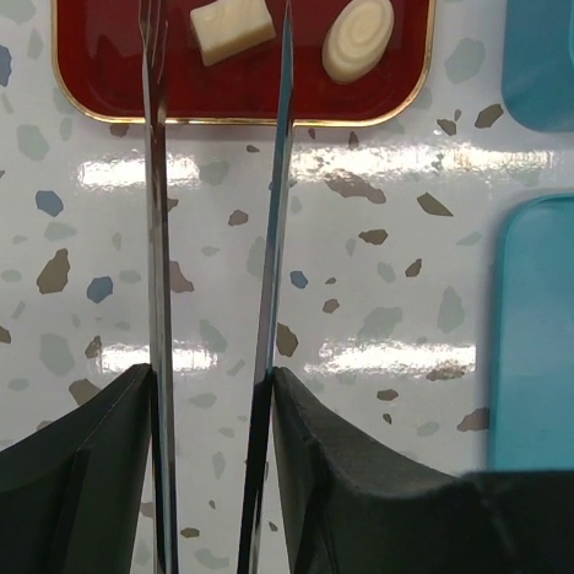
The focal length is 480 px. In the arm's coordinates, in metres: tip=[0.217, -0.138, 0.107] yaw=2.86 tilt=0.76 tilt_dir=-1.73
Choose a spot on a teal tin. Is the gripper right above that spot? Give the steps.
Teal tin: at (561, 88)
Where the gripper would land: (239, 329)
Error right in the picture ≈ 0.128 m
Error up in the picture ≈ 0.102 m
Picture right, in the arm's axes = (cos(yaw), sin(yaw)) = (cos(2.86), sin(2.86)) = (-0.961, 0.278)
Picture up, in the arm's axes = (-sin(yaw), cos(yaw)) = (-0.278, -0.961)
Move = error right × picture right + error up × picture up = 0.128 × (-0.961, 0.278) + 0.102 × (-0.278, -0.961) = (-0.151, -0.062) m
Target = tip + move = (0.217, -0.138) + (-0.151, -0.062) = (0.066, -0.200) m
Distance to move = √((-0.151)² + (-0.062)²) = 0.163 m
Lined up (within 0.02 m)? 0.163 ≥ 0.02, so no
